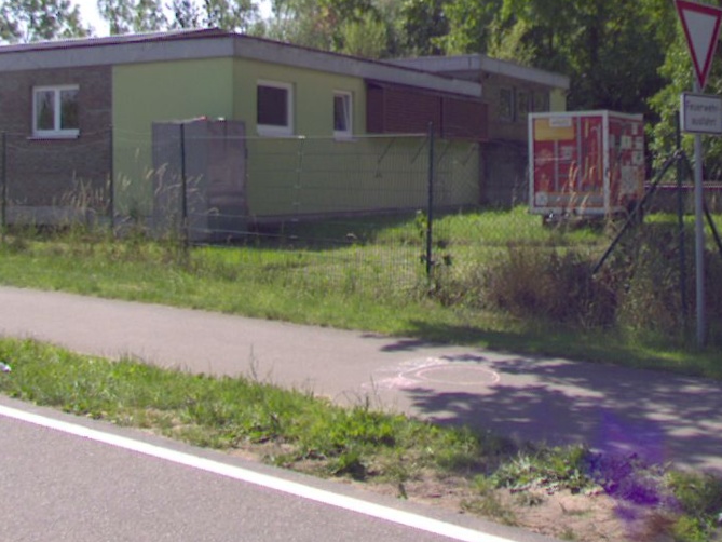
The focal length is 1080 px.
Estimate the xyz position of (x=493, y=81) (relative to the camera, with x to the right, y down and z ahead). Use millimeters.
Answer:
(4042, -5606, 32273)

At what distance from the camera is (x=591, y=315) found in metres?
10.1

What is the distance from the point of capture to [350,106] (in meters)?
25.0

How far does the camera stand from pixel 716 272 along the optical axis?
383 inches

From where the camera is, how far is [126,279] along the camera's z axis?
45.2 feet

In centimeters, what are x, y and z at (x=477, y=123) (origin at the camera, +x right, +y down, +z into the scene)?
(329, -403, 2999)

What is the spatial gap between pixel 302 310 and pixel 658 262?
3.58 metres

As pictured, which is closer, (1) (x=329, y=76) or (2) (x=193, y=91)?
(2) (x=193, y=91)

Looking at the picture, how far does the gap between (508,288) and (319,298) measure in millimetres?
2327

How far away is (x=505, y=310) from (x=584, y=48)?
3965 cm

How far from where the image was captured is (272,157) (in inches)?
873

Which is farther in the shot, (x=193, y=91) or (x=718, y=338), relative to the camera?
(x=193, y=91)

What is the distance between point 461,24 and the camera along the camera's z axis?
55.1 metres

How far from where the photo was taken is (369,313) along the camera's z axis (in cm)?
1100

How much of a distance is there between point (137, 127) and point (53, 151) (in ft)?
7.82

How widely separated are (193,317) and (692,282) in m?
4.84

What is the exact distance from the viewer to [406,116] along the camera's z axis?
86.4 ft

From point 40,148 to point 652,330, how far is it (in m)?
17.1

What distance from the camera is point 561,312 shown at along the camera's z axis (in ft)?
34.1

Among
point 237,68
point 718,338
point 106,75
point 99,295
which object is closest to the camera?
point 718,338

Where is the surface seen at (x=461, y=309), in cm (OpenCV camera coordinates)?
(101, 36, 1082)

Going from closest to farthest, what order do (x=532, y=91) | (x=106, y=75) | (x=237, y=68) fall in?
(x=237, y=68), (x=106, y=75), (x=532, y=91)

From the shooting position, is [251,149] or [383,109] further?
[383,109]
